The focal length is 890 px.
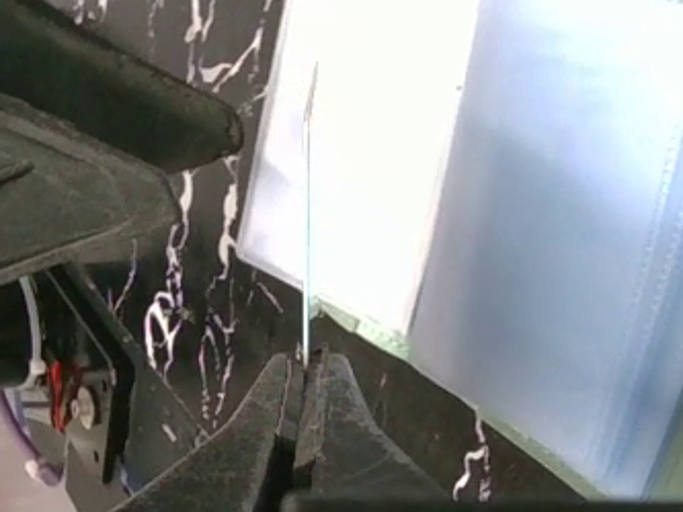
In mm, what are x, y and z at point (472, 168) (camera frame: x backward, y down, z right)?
(-193, -19, 28)

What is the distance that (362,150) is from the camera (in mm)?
229

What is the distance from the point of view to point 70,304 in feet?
1.43

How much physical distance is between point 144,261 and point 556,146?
0.771 feet

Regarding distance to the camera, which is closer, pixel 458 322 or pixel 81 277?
pixel 458 322

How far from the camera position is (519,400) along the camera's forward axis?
0.19 metres

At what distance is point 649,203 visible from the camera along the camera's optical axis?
16.1cm

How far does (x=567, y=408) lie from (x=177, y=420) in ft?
0.71

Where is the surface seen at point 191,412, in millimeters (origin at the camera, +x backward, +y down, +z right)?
(-345, 61, -58)

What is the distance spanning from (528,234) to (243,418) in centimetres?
9.3

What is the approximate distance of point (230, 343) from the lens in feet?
1.03

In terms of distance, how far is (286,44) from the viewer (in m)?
0.26

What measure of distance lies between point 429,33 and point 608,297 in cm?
7.7

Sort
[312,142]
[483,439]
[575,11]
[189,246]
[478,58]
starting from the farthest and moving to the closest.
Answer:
[189,246] > [312,142] > [483,439] > [478,58] > [575,11]

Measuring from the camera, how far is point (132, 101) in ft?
0.82

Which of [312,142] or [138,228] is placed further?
[312,142]

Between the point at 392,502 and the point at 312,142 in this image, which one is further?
the point at 312,142

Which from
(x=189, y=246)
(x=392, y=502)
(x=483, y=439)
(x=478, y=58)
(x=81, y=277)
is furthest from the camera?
(x=81, y=277)

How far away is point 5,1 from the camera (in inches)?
9.76

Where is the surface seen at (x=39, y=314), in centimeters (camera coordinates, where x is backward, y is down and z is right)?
(-44.8, 3.0, -15.2)

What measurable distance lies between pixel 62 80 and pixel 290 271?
85 millimetres

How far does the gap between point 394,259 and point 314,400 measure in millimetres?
110

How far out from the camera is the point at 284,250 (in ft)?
0.90
